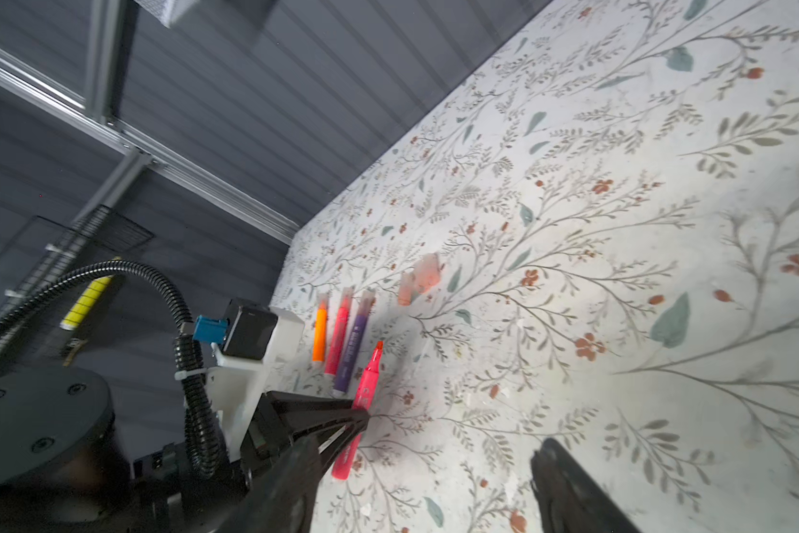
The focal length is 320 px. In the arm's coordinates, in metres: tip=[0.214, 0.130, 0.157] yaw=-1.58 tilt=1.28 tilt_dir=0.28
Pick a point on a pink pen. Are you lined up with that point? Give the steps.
Pink pen: pixel (372, 372)
Going straight down, the gripper lands at: (611, 500)
Offset right in the picture: about -0.156 m
Offset up in the picture: about 0.102 m
Picture right, in the arm's axes = (cos(yaw), sin(yaw)) = (cos(-1.58), sin(-1.58)) = (-0.009, -1.000)
Picture up, in the arm's axes = (-sin(yaw), cos(yaw)) = (1.000, -0.009)
Move = offset right * picture right + offset up * picture up = -0.156 * (-0.009, -1.000) + 0.102 * (1.000, -0.009) = (0.103, 0.155) m
New position = tip + move = (0.214, 0.130) + (0.103, 0.155) = (0.317, 0.285) m
Length of the move = sqrt(0.103^2 + 0.155^2) = 0.186 m
Lined up (within 0.02 m)? 0.186 >= 0.02, so no
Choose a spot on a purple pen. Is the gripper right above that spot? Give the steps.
Purple pen: pixel (344, 376)
Going straight down, the gripper lands at: (611, 500)
Offset right in the picture: about -0.273 m
Offset up in the picture: about 0.146 m
Picture right, in the arm's axes = (cos(yaw), sin(yaw)) = (cos(-1.58), sin(-1.58)) = (-0.009, -1.000)
Picture up, in the arm's axes = (-sin(yaw), cos(yaw)) = (1.000, -0.009)
Move = offset right * picture right + offset up * picture up = -0.273 * (-0.009, -1.000) + 0.146 * (1.000, -0.009) = (0.148, 0.272) m
New position = tip + move = (0.214, 0.130) + (0.148, 0.272) = (0.362, 0.402) m
Length of the move = sqrt(0.148^2 + 0.272^2) = 0.310 m
Lined up (within 0.02 m)? 0.310 >= 0.02, so no
